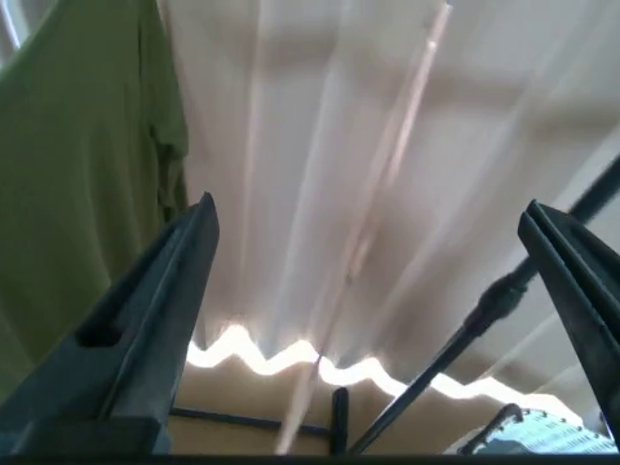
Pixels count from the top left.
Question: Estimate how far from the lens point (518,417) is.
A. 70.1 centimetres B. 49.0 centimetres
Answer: A

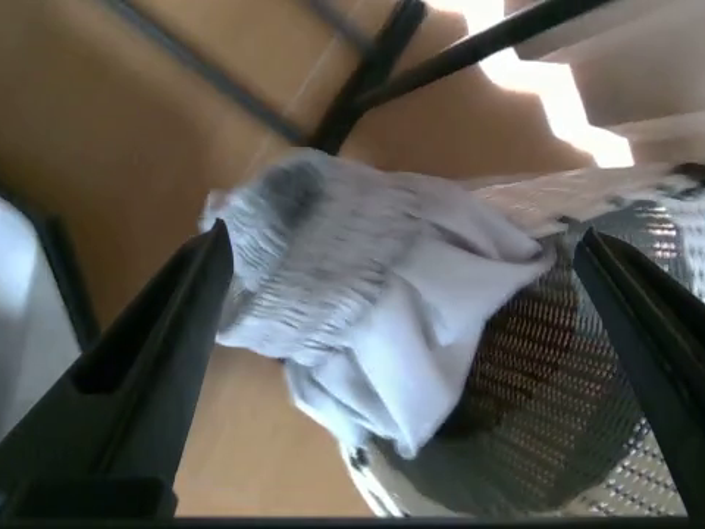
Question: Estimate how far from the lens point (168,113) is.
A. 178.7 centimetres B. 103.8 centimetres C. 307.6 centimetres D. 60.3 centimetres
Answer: D

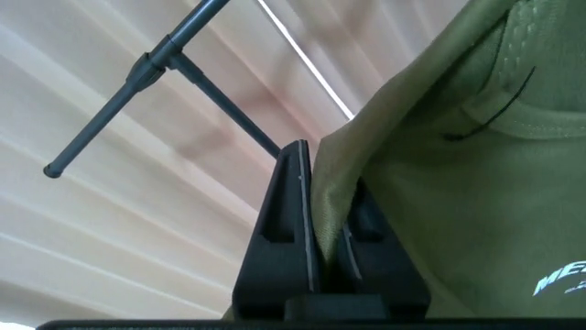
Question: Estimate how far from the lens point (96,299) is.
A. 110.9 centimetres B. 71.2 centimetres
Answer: A

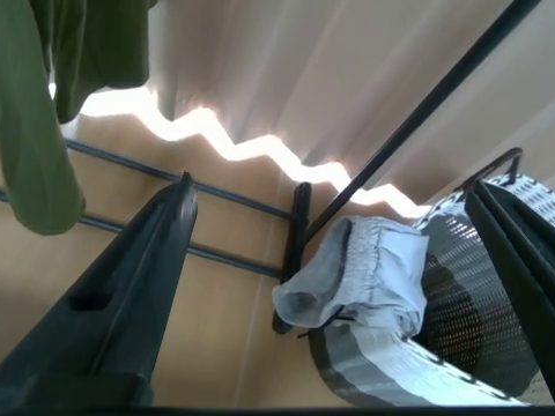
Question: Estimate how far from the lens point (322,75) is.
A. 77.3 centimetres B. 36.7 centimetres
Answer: A

